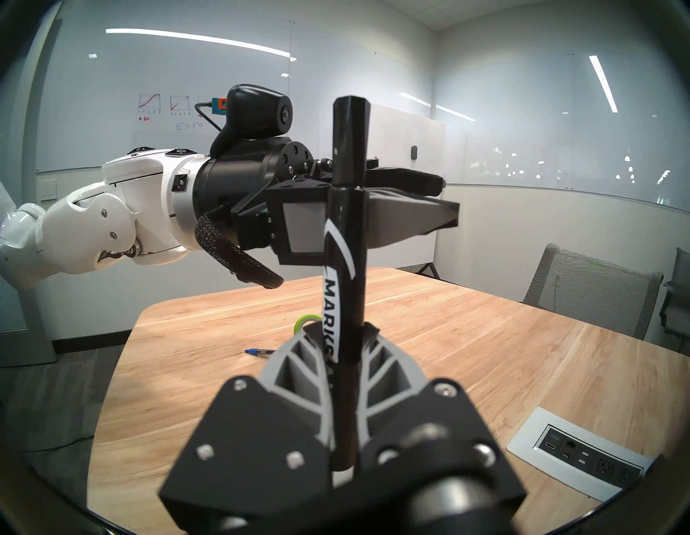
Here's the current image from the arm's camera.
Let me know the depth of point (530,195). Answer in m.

It's about 2.141 m away.

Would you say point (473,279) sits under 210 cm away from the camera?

no

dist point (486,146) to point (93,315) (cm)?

Somewhere around 359.6 cm.

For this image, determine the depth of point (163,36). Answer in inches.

Roughly 53.4 in from the viewpoint.

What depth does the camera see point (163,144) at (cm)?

Roughly 155.9 cm from the viewpoint.

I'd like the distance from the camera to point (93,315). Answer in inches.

I'd say 60.2 in.

